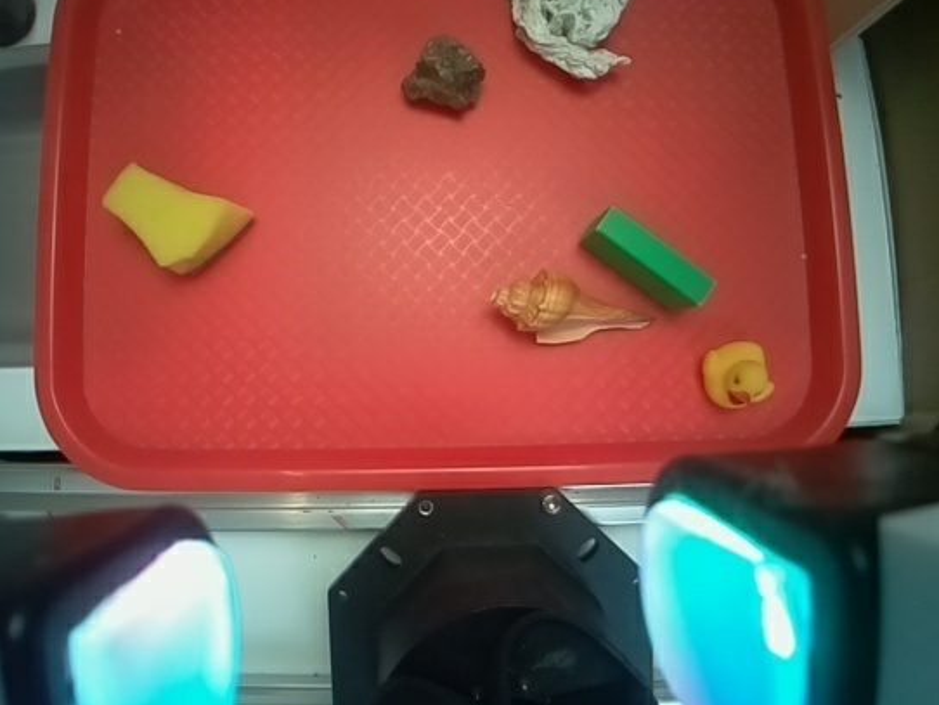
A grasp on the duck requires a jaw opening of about 3.0 centimetres.
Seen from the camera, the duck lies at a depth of 26.8 centimetres.
